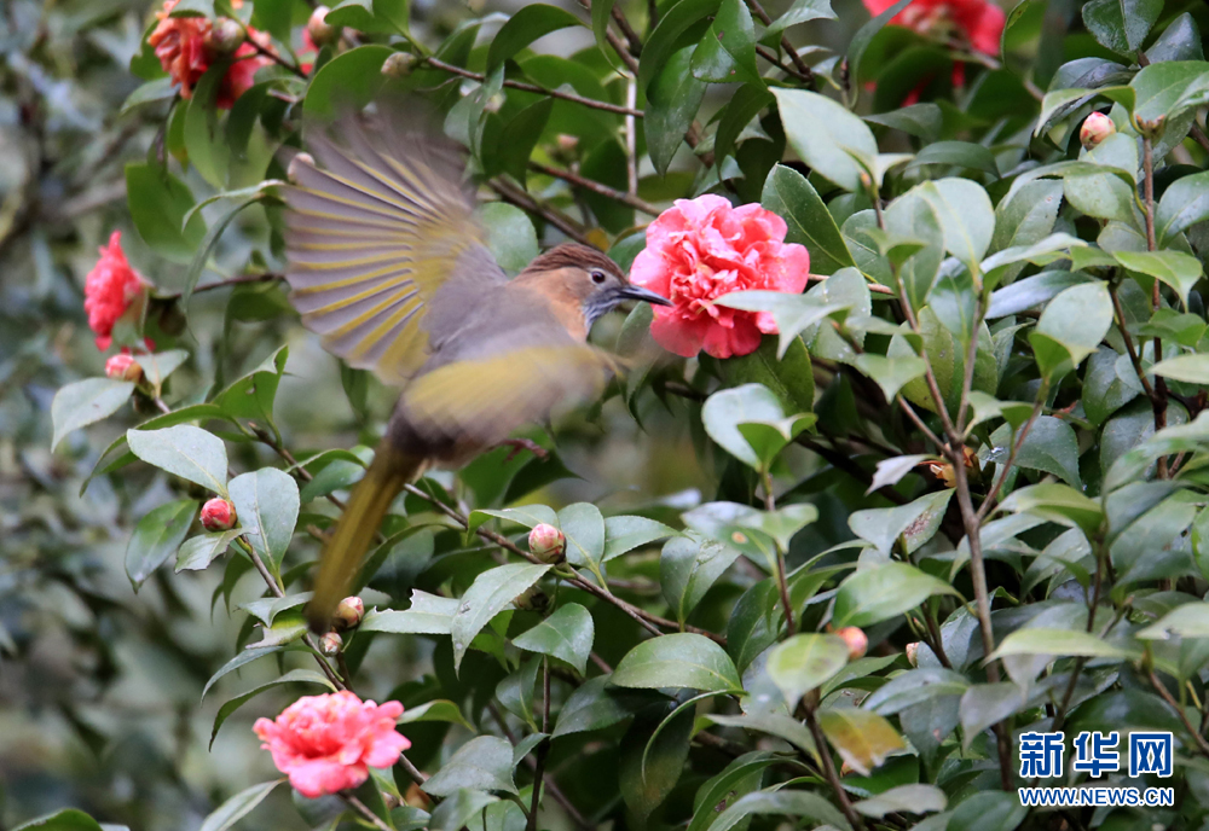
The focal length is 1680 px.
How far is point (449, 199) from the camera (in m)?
0.816
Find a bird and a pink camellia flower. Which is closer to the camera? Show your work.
Bird: pixel (432, 309), depth ≈ 82.9 cm
Pink camellia flower: pixel (715, 271), depth ≈ 66.6 cm
Depths: 66.6 < 82.9
Closer: pink camellia flower
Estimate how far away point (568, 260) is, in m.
0.781
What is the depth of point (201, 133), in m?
0.836
